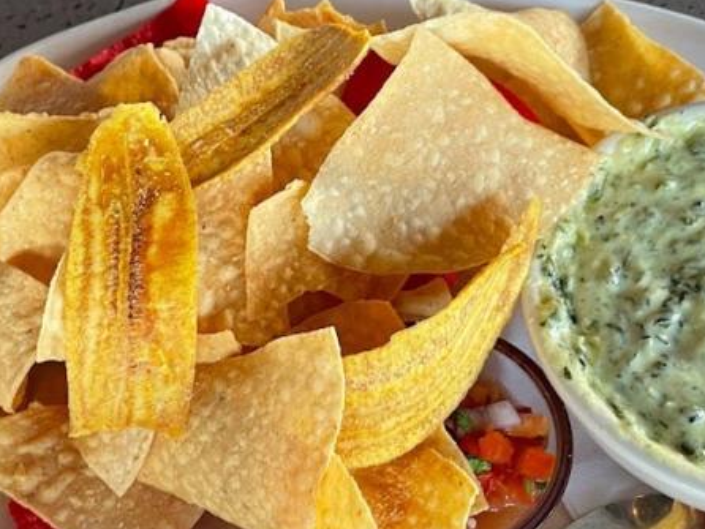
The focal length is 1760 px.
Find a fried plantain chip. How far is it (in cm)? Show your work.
Position in the image: (130, 278)
Endpoints: (127, 427), (139, 105)
Size in the image = √((139 - 127)² + (427 - 105)²) = 322 px
Actual size ≈ 8.9 cm
Depth = focal length × actual size / size in the image = 1760 × 8.9 / 322 = 48.6 cm
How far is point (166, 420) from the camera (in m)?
0.48
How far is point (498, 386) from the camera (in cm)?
54.9
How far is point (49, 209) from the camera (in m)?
0.52
